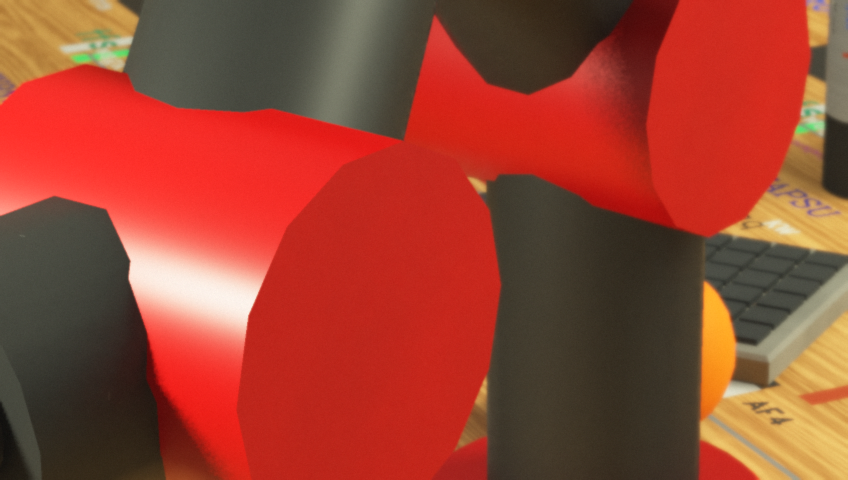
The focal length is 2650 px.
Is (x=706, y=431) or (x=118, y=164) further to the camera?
(x=706, y=431)

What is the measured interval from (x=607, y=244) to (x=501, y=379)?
0.222 ft

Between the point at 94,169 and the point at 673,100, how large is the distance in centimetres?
25.1

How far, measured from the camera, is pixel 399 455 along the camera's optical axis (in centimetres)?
63.8

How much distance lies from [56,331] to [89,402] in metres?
0.018

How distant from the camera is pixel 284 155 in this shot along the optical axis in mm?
605

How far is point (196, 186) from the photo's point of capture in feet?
1.988

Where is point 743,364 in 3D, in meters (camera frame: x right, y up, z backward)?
(0.133, -0.052, -1.099)

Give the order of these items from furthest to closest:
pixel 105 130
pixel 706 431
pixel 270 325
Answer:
pixel 706 431 > pixel 105 130 > pixel 270 325

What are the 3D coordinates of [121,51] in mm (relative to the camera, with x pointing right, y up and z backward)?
(-179, 112, -1568)

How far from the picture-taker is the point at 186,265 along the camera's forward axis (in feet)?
1.955

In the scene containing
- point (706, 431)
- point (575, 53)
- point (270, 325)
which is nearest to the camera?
point (270, 325)

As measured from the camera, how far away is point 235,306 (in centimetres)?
58.4

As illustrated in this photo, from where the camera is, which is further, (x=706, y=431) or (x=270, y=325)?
(x=706, y=431)

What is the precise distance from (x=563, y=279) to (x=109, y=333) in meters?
0.293

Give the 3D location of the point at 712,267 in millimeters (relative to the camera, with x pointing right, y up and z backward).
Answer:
(129, -12, -1181)

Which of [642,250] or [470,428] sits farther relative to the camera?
[470,428]

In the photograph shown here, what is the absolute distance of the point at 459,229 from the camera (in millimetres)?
637

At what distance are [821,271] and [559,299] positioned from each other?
1.093 ft

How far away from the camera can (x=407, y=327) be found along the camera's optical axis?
0.629 metres

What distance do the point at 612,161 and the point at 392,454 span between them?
0.215 metres

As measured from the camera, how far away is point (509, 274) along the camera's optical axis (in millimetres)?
879

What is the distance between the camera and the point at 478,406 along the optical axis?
108.4cm
